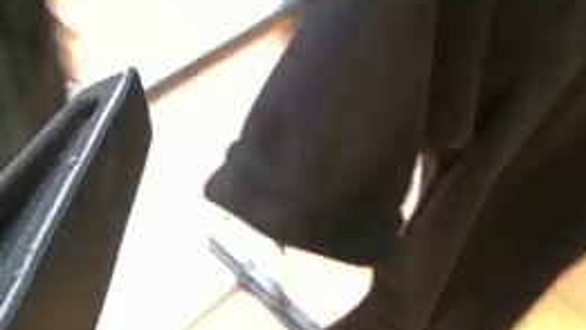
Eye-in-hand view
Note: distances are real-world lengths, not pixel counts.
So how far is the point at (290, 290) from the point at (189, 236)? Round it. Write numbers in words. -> Twenty-one centimetres.
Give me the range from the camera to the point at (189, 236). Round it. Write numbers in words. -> One hundred thirty-two centimetres.
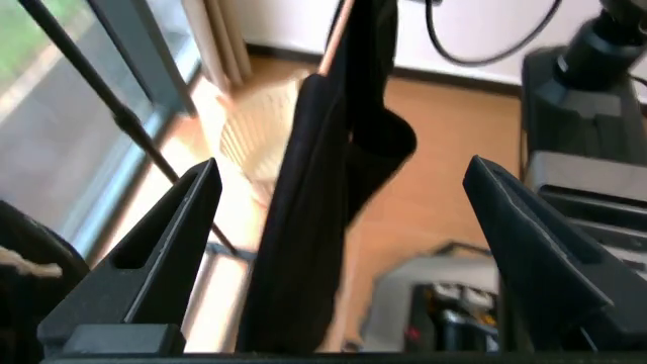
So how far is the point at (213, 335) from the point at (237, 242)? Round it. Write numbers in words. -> Thirty-two centimetres.
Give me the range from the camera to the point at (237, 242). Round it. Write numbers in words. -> One hundred twenty-three centimetres.
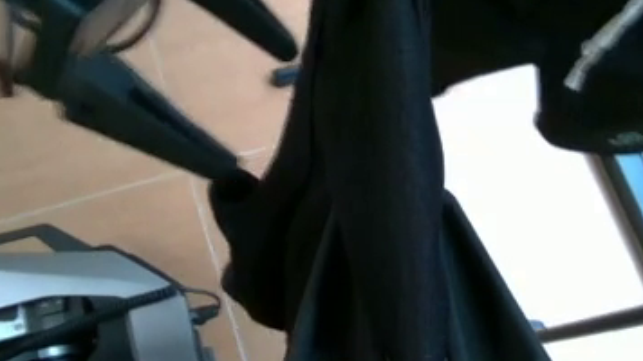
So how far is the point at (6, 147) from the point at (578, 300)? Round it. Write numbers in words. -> One hundred twenty-seven centimetres.
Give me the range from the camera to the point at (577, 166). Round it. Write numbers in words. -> One hundred thirty-two centimetres.
